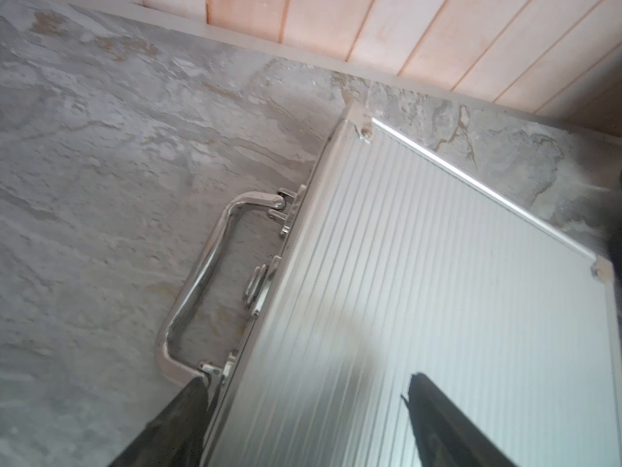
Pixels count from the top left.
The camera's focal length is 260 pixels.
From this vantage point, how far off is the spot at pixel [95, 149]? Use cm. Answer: 15.6 centimeters
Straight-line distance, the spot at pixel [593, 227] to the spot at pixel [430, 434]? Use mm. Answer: 363 millimeters
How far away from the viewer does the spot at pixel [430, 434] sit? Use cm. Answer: 7.8 centimeters
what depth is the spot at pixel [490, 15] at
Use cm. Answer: 24.9 centimeters
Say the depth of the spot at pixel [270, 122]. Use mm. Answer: 199 millimeters
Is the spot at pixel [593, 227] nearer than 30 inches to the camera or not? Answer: yes
